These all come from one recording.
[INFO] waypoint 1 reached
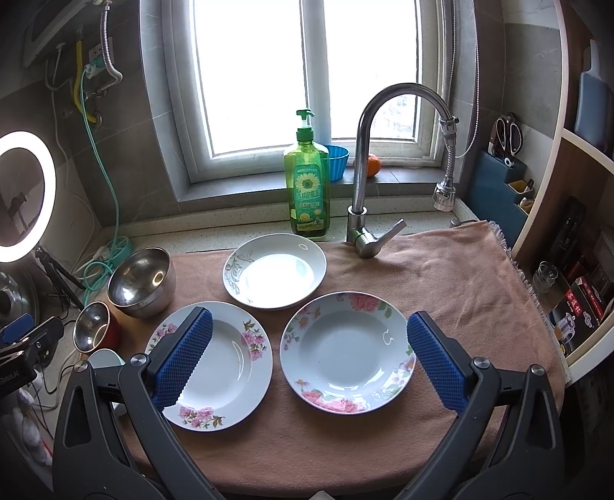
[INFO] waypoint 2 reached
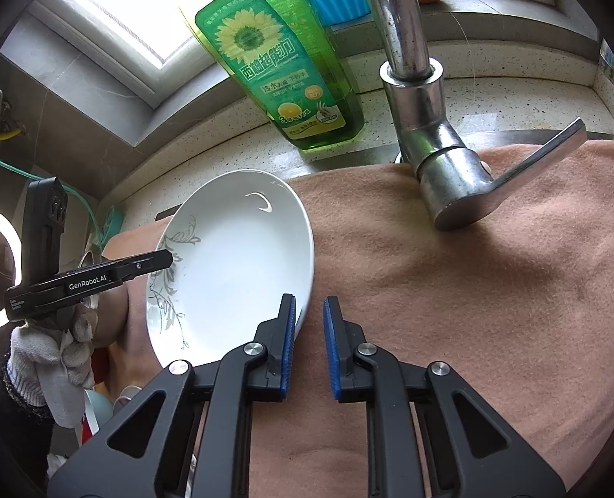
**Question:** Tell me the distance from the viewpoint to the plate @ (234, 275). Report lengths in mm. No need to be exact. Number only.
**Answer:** 186

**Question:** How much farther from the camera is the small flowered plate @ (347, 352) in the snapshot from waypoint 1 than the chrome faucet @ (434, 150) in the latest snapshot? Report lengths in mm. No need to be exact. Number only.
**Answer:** 192

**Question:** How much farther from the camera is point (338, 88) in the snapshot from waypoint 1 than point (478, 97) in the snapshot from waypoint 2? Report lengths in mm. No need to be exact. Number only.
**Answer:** 388

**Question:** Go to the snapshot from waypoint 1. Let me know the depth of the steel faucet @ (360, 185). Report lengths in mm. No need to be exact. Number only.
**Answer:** 405

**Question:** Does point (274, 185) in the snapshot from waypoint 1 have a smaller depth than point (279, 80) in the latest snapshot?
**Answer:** no

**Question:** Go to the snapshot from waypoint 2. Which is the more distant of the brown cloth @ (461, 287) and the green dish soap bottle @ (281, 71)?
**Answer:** green dish soap bottle

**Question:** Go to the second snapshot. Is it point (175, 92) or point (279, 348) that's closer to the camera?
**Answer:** point (279, 348)

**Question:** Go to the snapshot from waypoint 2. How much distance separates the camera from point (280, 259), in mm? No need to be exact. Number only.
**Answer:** 166

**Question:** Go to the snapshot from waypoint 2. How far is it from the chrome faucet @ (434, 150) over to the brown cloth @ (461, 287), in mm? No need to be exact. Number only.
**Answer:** 77

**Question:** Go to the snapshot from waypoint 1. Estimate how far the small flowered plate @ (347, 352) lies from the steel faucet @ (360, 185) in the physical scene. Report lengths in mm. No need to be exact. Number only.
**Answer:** 277

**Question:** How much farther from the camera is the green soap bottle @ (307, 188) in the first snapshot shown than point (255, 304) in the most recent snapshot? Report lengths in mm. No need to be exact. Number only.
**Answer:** 301

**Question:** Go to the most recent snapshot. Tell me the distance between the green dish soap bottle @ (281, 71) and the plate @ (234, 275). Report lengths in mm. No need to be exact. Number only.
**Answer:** 164

